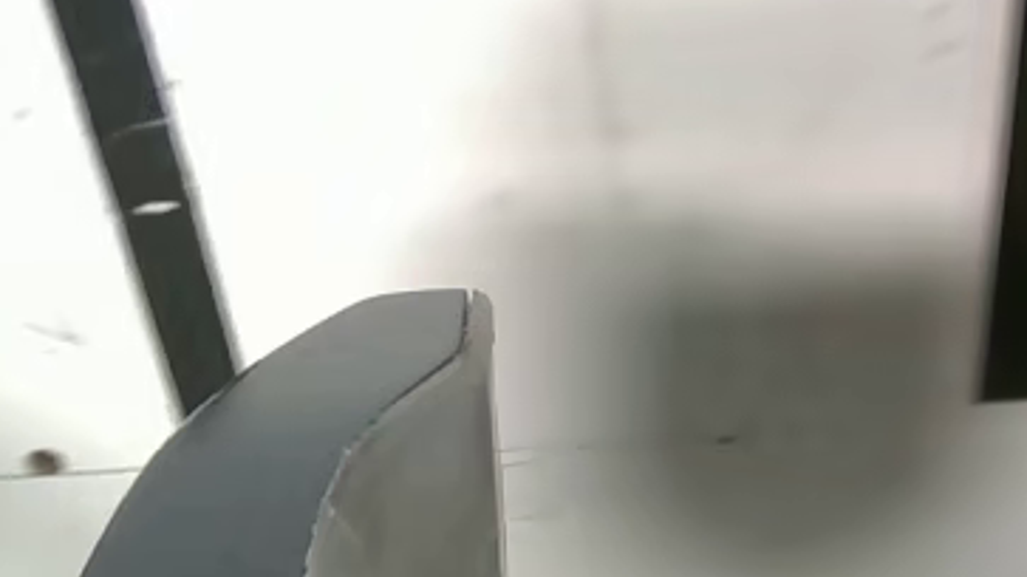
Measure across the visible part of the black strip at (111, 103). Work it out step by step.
Physical span ≈ 1.8 cm
Edges: (85, 111), (161, 89)
Span in pixels = √((161 - 85)² + (111 - 89)²) = 79 px
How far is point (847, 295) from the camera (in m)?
0.24
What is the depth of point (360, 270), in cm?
25.0
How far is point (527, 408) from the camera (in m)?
0.27
